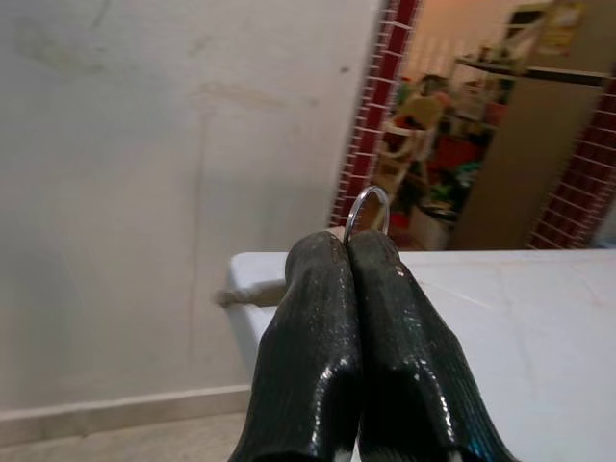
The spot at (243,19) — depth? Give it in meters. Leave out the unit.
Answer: 0.698
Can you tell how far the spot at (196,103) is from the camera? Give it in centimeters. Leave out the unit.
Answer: 71.6
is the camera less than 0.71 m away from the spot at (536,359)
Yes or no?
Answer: Yes.
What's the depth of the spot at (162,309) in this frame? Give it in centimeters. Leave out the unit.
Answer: 86.9
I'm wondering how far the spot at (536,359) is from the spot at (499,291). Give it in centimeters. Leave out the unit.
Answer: 10.4
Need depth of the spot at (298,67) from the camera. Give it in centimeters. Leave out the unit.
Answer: 77.2
